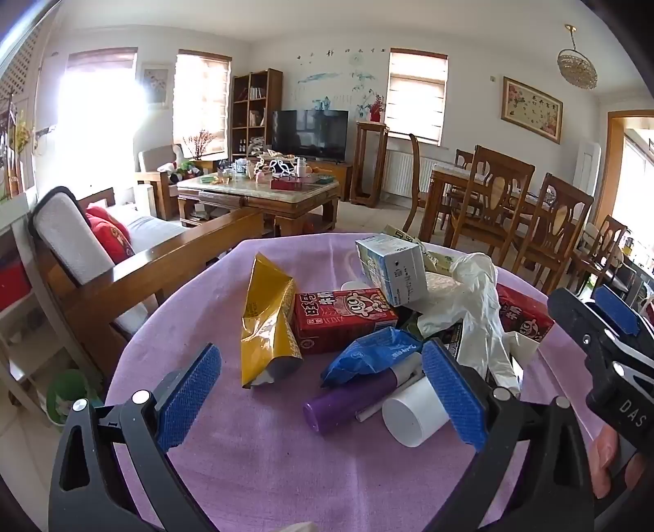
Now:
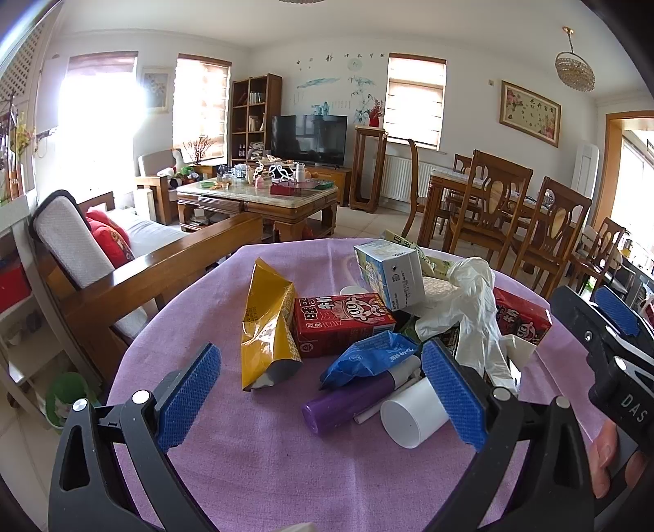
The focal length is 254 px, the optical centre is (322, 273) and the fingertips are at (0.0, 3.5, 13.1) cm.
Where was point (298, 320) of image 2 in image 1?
[298, 316]
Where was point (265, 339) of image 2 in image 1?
[265, 335]
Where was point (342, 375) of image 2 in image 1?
[344, 372]
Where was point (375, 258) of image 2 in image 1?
[377, 253]
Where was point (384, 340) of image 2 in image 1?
[385, 336]
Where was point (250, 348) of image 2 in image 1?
[250, 344]
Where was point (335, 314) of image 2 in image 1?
[336, 310]
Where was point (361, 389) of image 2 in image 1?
[362, 387]
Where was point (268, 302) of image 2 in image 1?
[268, 298]
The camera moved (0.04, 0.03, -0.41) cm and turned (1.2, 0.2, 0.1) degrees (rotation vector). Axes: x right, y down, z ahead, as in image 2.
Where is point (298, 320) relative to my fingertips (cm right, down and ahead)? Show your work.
In image 1: (298, 316)
Lens distortion: small
With the camera's turn undone = (298, 316) rotated by (-1.2, -0.2, -0.1) degrees = (297, 322)
Disparity in y = 322 - 320 = 2 px, too small to triangulate
Depth by eye ~ 21.7 cm
Right of the camera = (x - centre x) * depth / focal length = (298 - 322) * 21.7 / 254 = -2.1 cm
Down from the camera = (y - centre y) * depth / focal length = (320 - 273) * 21.7 / 254 = 4.0 cm
From the fingertips = (right, down, depth) - fingertips = (-2.1, 4.0, 21.7) - (0.0, 3.5, 13.1) = (-2.1, 0.5, 8.6) cm
Is that point where the fingertips would close? no
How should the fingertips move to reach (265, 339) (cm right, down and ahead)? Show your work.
In image 1: (265, 335)
Lens distortion: small
With the camera's turn undone = (265, 335) rotated by (-1.2, -0.2, -0.1) degrees = (264, 341)
Disparity in y = 341 - 339 = 2 px, too small to triangulate
Depth by eye ~ 19.9 cm
Right of the camera ~ -4.6 cm
Down from the camera ~ 5.3 cm
From the fingertips = (right, down, depth) - fingertips = (-4.6, 5.3, 19.9) - (0.0, 3.5, 13.1) = (-4.6, 1.8, 6.8) cm
Is that point where the fingertips would close? no
